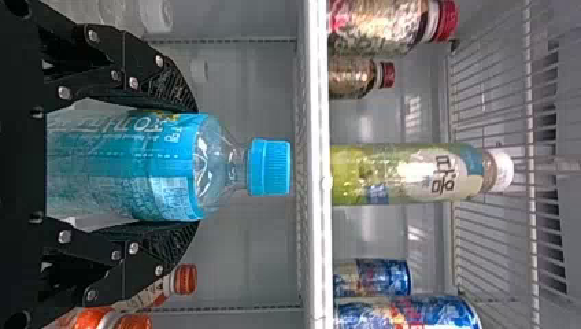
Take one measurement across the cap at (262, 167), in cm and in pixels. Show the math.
Real size: about 2.4 cm
Endpoints: (247, 167), (291, 167)
Apparent size = 291 - 247 = 44 px
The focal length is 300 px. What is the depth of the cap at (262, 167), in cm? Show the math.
Depth = focal length * real size / apparent size = 300 * 2.4 / 44 = 16.4 cm
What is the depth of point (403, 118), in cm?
55.6
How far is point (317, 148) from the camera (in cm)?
19.9
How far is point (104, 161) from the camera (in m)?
0.145
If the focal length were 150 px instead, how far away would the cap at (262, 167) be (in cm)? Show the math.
Depth = focal length * real size / apparent size = 150 * 2.4 / 44 = 8.2 cm
